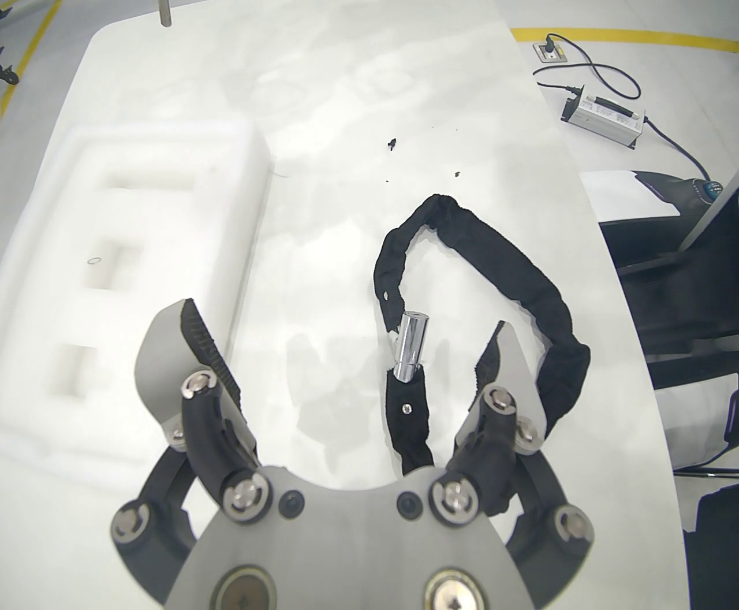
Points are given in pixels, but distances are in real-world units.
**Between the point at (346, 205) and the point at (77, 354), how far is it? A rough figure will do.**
26 cm

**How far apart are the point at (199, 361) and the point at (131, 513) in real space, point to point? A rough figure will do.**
4 cm

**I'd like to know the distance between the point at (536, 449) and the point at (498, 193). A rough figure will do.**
26 cm

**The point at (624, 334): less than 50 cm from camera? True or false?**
true

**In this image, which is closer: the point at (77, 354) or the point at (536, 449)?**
the point at (536, 449)

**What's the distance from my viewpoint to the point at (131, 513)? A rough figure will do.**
6 cm

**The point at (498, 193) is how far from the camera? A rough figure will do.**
26 cm

